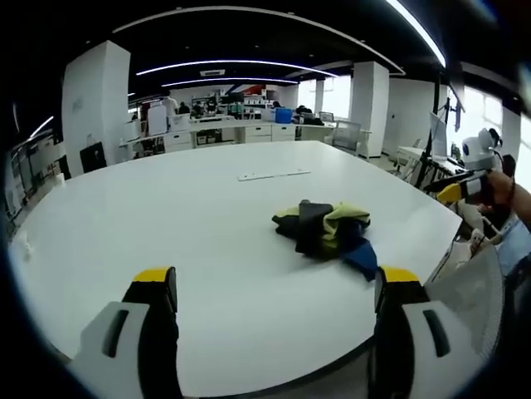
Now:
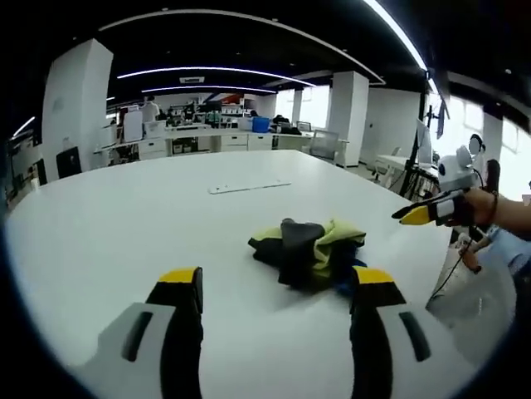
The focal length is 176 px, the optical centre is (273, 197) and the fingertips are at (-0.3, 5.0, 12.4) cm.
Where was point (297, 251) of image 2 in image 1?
[309, 224]
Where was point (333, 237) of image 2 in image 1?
[339, 214]
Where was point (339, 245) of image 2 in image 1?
[345, 221]
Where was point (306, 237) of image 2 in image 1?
[317, 213]
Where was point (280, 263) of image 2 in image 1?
[297, 236]
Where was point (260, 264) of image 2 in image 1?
[281, 237]
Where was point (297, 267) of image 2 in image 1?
[310, 238]
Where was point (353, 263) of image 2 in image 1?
[359, 240]
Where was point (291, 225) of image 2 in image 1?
[307, 205]
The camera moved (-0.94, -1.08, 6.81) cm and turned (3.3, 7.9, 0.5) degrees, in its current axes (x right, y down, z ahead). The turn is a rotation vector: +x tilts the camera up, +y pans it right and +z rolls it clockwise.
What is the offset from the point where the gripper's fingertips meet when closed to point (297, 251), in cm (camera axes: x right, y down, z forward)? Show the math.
Same point in image 1: (309, 224)
Lens distortion: too large to triangulate
Estimated depth ≈ 22.4 cm
Right of the camera ≈ 3.2 cm
Down from the camera ≈ 7.2 cm
Offset = (right, down, depth) - fingertips = (3.2, 7.2, 22.4) - (-0.3, 5.0, 12.4) = (3.5, 2.2, 10.0) cm
Would the fingertips close on that exact spot? no
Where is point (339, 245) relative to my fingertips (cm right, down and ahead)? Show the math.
Same point in image 1: (345, 221)
Lens distortion: small
Without the rotation = (345, 221) rotated by (-3.3, -7.9, -0.5) degrees = (319, 230)
Disparity in x = 319 - 339 = -20 px
Pixels from centre = 319 - 273 = 46 px
Depth = (focal length · move right - pixels from centre · move ahead) / disparity = (176 · (-0.94) - 46 · 6.81) / (-20) = (-165.44 - 313.26) / (-20) = -478.7 / (-20) = 23.9 cm
Right of the camera ≈ 9.8 cm
Down from the camera ≈ 7.2 cm
Offset = (right, down, depth) - fingertips = (9.8, 7.2, 23.9) - (-0.3, 5.0, 12.4) = (10.1, 2.2, 11.5) cm
Would the fingertips close on that exact spot? no
